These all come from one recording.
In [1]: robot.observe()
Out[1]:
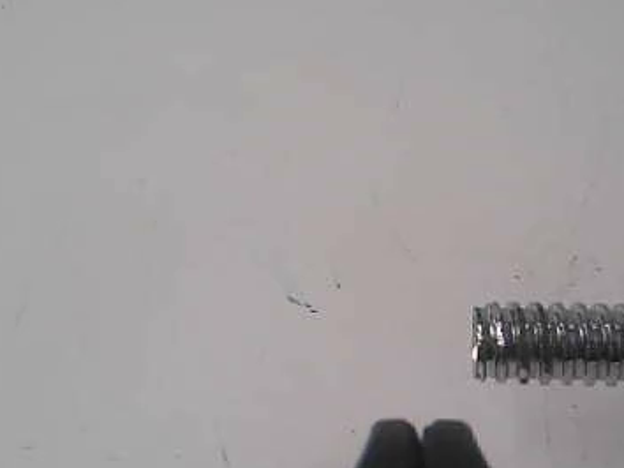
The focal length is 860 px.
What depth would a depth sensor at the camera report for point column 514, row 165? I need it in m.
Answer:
0.379 m from the camera.
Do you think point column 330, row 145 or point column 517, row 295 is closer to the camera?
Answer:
The nearer one is point column 517, row 295.
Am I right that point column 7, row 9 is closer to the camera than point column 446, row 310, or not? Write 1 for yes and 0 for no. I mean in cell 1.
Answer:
0
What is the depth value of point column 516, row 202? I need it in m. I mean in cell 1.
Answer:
Approximately 0.359 m.
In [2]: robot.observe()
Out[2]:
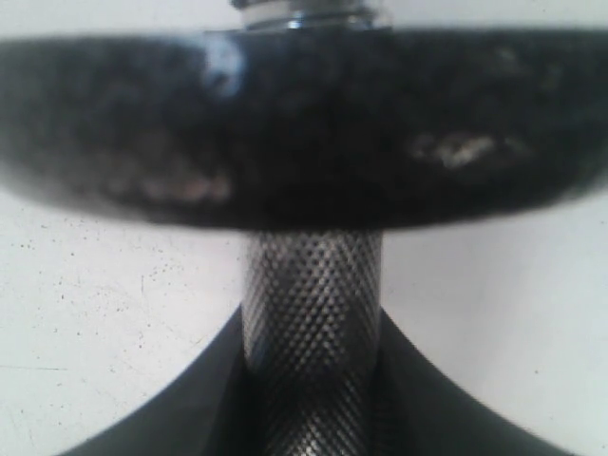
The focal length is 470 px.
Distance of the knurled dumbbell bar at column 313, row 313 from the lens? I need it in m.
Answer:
0.084 m.
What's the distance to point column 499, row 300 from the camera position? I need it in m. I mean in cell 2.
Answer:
Around 0.151 m.
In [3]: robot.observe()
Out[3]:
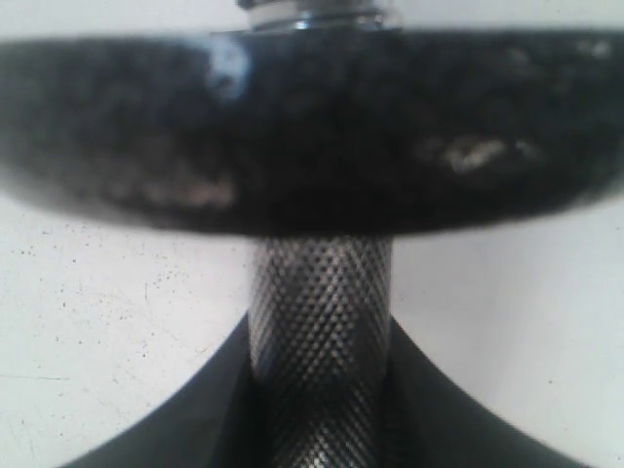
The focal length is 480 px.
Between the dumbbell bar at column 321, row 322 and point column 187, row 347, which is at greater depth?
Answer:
Farther: point column 187, row 347
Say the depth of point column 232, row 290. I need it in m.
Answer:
Somewhere near 0.152 m.
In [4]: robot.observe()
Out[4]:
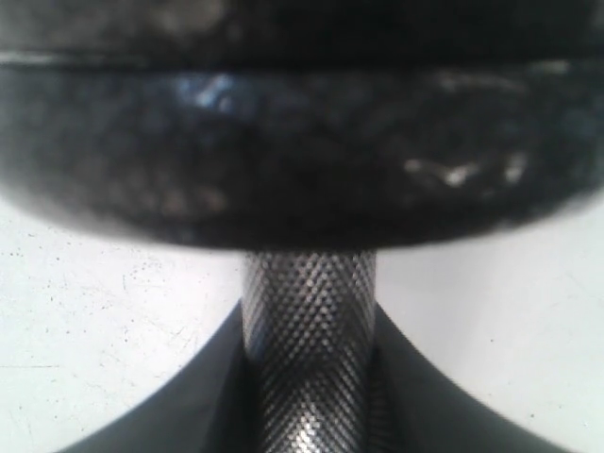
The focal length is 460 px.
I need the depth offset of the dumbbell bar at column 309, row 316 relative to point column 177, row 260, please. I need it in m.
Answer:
Something like -0.084 m.
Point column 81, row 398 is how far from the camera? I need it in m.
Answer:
0.172 m or so.
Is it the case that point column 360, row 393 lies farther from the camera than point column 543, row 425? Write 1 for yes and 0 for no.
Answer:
0
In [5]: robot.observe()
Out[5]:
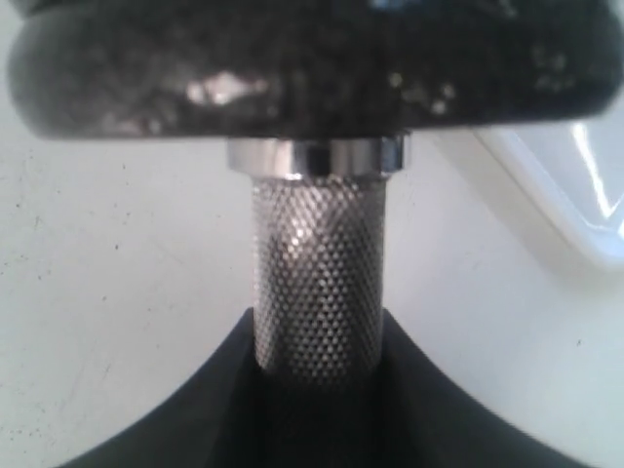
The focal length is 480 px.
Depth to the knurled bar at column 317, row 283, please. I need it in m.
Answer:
Around 0.081 m.
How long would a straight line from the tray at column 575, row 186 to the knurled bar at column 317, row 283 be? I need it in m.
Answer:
My estimate is 0.193 m.
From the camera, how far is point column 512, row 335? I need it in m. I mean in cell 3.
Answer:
0.151 m from the camera.
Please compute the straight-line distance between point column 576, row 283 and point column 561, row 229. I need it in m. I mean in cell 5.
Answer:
Close to 0.028 m.
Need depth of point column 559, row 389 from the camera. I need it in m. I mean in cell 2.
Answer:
About 0.152 m.
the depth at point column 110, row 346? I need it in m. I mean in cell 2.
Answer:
0.158 m from the camera.
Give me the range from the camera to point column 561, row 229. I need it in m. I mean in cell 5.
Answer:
The camera is 0.223 m from point column 561, row 229.
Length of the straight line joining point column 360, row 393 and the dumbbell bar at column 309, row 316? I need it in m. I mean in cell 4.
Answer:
0.017 m or so.
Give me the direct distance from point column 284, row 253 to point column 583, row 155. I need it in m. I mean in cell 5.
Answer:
Just about 0.204 m.
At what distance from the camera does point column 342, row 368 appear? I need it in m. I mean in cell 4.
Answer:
Roughly 0.082 m from the viewpoint.
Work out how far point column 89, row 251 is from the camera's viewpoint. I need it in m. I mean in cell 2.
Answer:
It's roughly 0.155 m from the lens.
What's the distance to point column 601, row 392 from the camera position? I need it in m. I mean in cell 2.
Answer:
Looks like 0.151 m.
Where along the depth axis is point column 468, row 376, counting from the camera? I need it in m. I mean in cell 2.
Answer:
Roughly 0.152 m from the viewpoint.
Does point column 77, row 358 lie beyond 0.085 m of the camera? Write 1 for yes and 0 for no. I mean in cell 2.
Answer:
1
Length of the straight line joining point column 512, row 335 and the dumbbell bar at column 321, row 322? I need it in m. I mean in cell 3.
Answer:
The distance is about 0.094 m.
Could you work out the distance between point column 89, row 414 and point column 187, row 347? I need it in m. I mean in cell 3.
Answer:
Close to 0.042 m.
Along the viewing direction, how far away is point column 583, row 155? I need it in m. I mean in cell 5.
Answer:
It's 0.232 m away.
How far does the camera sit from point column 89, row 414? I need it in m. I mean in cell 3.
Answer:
It's about 0.161 m away.
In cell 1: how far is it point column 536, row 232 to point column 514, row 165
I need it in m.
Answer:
Somewhere around 0.046 m.
